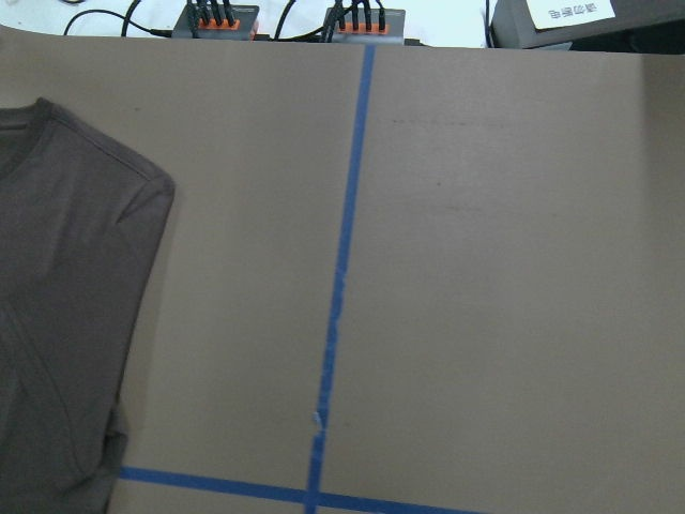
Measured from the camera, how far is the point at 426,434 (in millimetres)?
385

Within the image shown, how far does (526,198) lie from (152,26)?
1.618ft

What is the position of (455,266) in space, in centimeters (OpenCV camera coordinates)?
(9.3, 0.9, 41.5)

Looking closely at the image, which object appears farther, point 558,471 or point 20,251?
point 20,251

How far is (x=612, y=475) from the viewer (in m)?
0.368

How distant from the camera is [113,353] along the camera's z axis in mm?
421

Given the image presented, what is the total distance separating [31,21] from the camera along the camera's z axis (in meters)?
0.639

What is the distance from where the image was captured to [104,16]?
0.629 m

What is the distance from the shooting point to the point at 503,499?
37.0cm

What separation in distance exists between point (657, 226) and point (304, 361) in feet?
1.024

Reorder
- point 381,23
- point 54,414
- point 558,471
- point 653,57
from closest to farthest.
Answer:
point 558,471, point 54,414, point 653,57, point 381,23

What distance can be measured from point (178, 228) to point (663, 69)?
457mm

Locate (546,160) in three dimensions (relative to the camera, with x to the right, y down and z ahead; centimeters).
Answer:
(17.6, -8.3, 42.9)

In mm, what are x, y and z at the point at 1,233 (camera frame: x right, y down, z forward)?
(-318, -20, 458)

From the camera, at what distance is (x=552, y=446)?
37.6 cm

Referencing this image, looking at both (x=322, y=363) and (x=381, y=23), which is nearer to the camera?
(x=322, y=363)

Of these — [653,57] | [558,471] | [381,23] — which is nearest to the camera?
[558,471]

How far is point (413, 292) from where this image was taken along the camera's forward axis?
16.23 inches

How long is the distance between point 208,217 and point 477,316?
249 mm

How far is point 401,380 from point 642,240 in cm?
22.9

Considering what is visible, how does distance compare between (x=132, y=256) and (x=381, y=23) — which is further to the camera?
(x=381, y=23)

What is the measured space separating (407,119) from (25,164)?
0.365 meters

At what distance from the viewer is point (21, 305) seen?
1.441 feet
